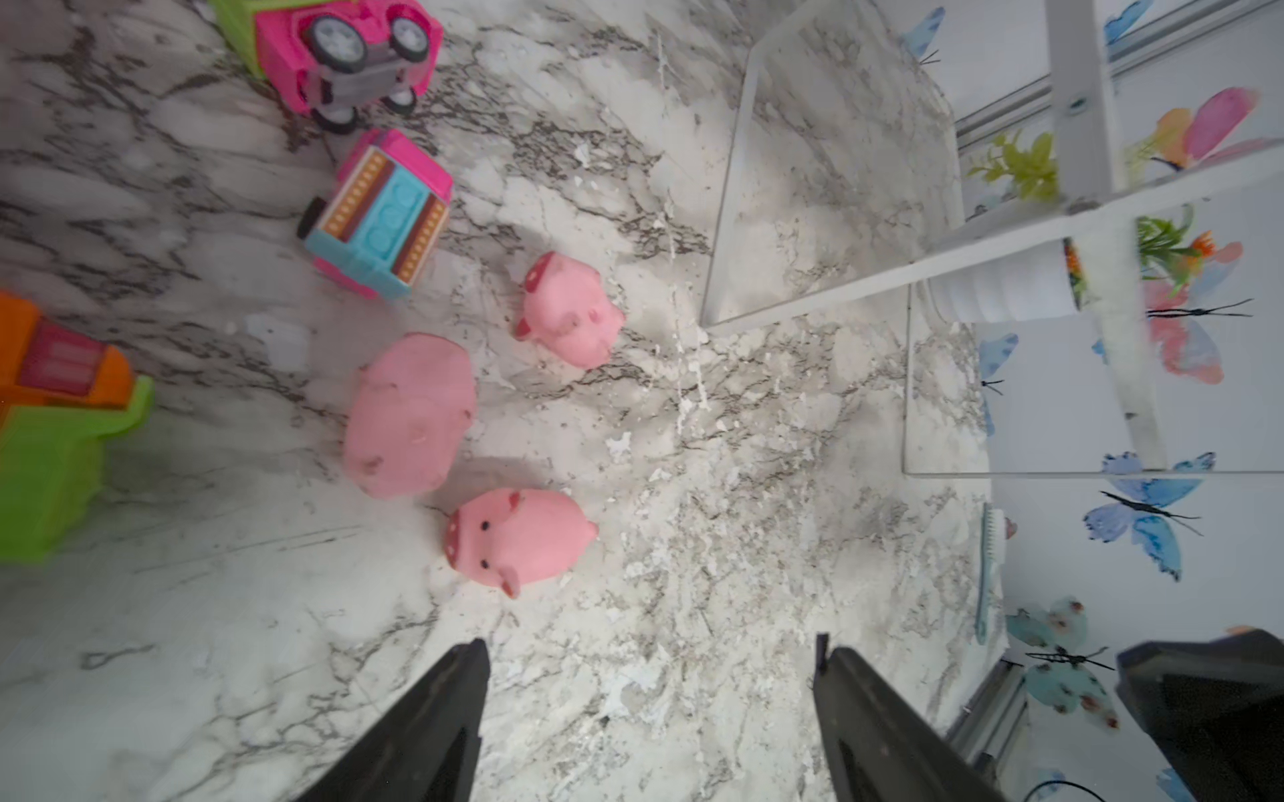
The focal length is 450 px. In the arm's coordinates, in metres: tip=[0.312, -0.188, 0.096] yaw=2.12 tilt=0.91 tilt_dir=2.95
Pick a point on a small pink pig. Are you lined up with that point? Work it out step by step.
Small pink pig: pixel (519, 536)
Where the gripper would land, going straight down: (483, 588)
Error right in the image ≈ -0.001 m
Error up in the image ≈ 0.019 m
Image right, in the arm's axes = (cos(yaw), sin(yaw)) = (cos(2.12), sin(2.12)) = (-0.522, 0.853)
Image up, in the arm's axes = (-sin(yaw), cos(yaw)) = (-0.853, -0.522)
Move = error right · image right + error up · image up = -0.001 · (-0.522, 0.853) + 0.019 · (-0.853, -0.522) = (-0.016, -0.011) m
Target = tip + move = (0.312, -0.188) + (-0.016, -0.011) = (0.296, -0.199) m
Length of the move = √((-0.016)² + (-0.011)²) = 0.019 m
Lined up (within 0.02 m)? 0.019 < 0.02, so yes
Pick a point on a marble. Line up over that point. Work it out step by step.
Marble: pixel (234, 616)
Where the gripper would land, going straight down: (483, 588)
Error right in the image ≈ -0.068 m
Error up in the image ≈ 0.003 m
Image right, in the arm's axes = (cos(yaw), sin(yaw)) = (cos(2.12), sin(2.12)) = (-0.522, 0.853)
Image up, in the arm's axes = (-sin(yaw), cos(yaw)) = (-0.853, -0.522)
Move = error right · image right + error up · image up = -0.068 · (-0.522, 0.853) + 0.003 · (-0.853, -0.522) = (0.033, -0.060) m
Target = tip + move = (0.312, -0.188) + (0.033, -0.060) = (0.345, -0.248) m
Length of the move = √(0.033² + (-0.060)²) = 0.068 m
Lined up before the move (within 0.02 m)? 0.068 ≥ 0.02, so no
